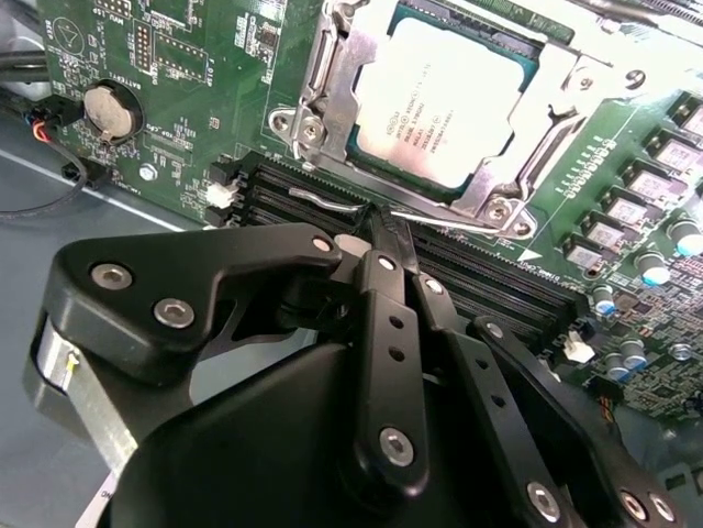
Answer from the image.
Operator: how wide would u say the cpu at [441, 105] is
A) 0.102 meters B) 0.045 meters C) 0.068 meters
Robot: B) 0.045 meters
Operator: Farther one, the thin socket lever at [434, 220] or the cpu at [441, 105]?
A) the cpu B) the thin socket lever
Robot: B) the thin socket lever
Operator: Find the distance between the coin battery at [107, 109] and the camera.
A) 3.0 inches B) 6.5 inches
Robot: B) 6.5 inches
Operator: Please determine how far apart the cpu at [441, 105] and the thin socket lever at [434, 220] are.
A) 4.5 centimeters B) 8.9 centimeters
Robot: A) 4.5 centimeters
